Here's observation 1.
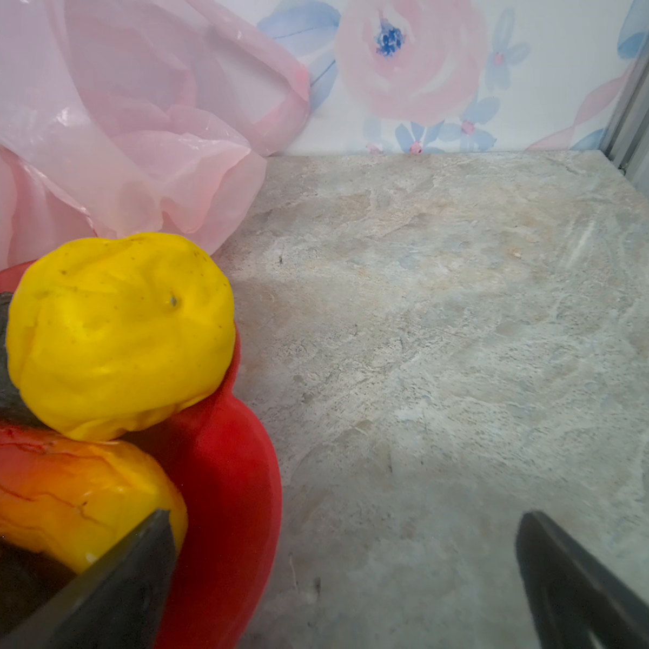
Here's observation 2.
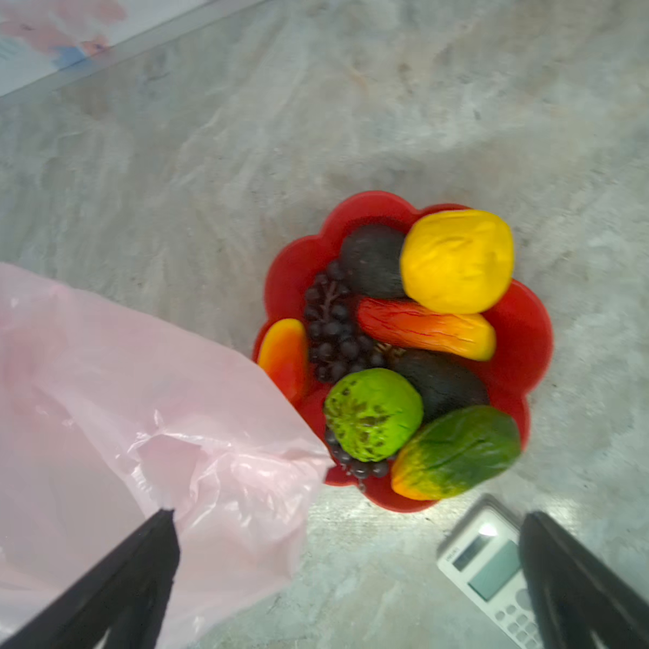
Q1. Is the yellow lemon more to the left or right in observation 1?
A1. Left.

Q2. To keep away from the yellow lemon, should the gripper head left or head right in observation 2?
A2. Left.

